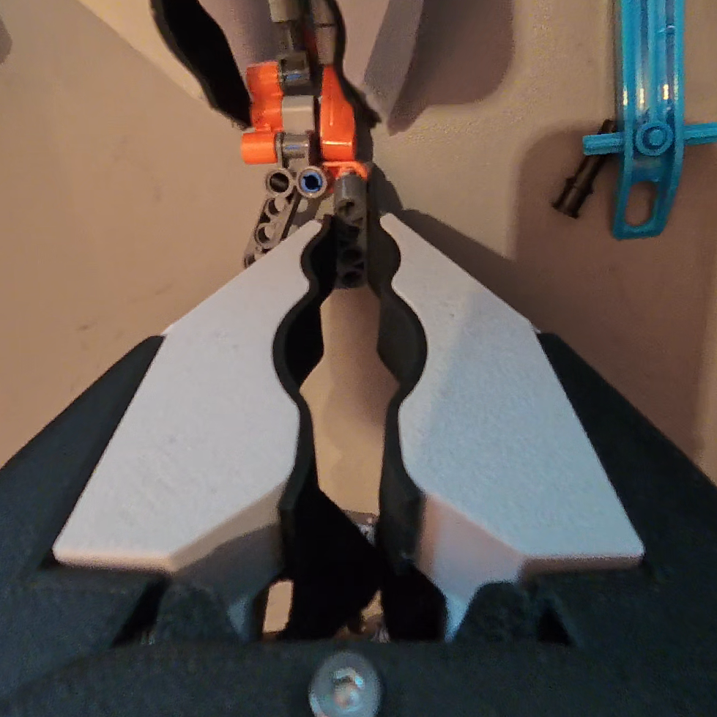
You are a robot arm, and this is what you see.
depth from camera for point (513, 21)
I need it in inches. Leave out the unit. 5.1
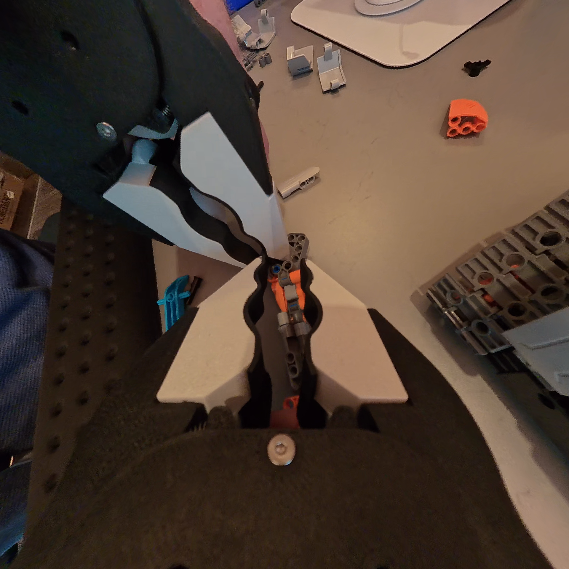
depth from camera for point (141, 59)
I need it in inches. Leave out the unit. 2.6
